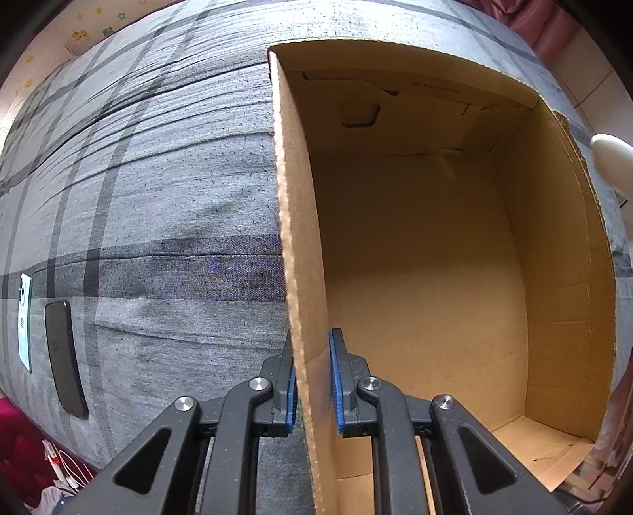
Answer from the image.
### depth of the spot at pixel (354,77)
The estimated depth of the spot at pixel (354,77) from the camera is 4.5 inches.

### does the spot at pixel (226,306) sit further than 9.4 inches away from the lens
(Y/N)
N

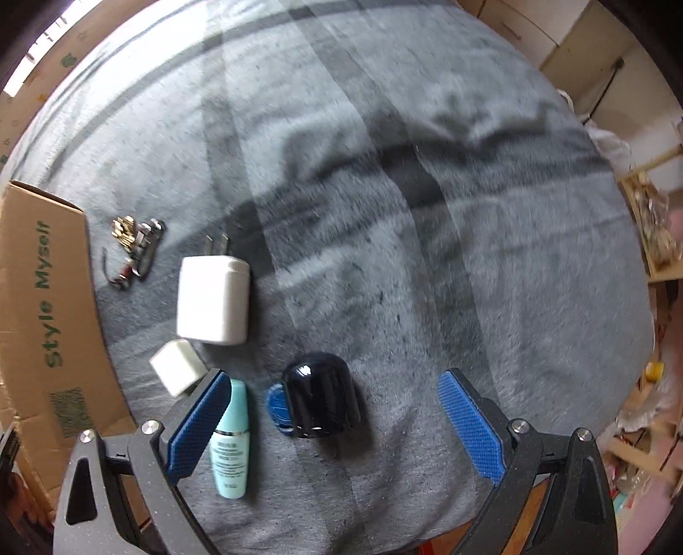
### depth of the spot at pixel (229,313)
The estimated depth of the spot at pixel (229,313) from the camera is 5.5 inches.

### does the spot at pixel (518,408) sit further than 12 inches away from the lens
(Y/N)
N

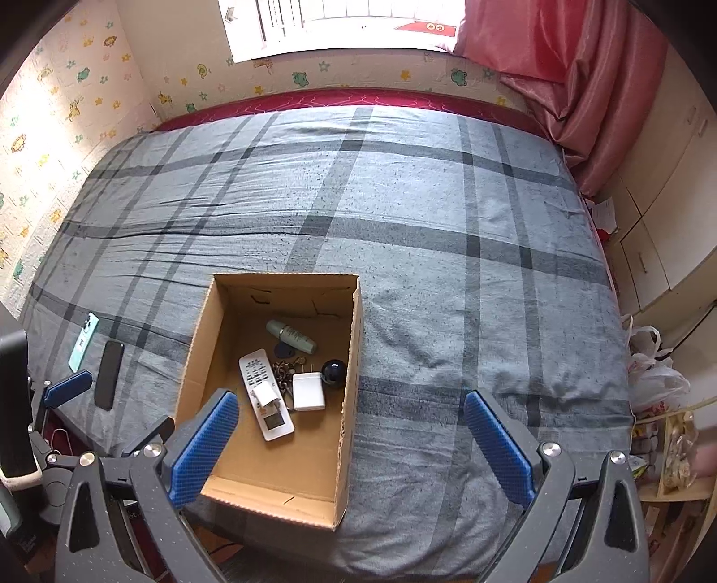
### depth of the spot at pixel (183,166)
The estimated depth of the spot at pixel (183,166) from the camera is 28.1 inches.

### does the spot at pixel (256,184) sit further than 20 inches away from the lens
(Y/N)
Y

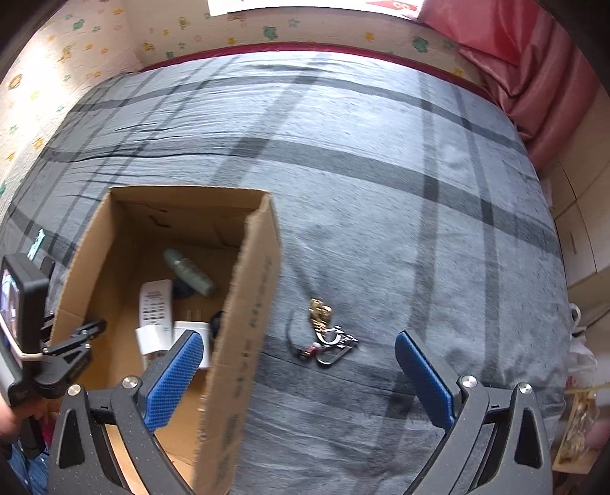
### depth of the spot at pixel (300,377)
The estimated depth of the spot at pixel (300,377) from the camera is 9.0 inches.

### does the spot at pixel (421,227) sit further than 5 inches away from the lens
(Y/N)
Y

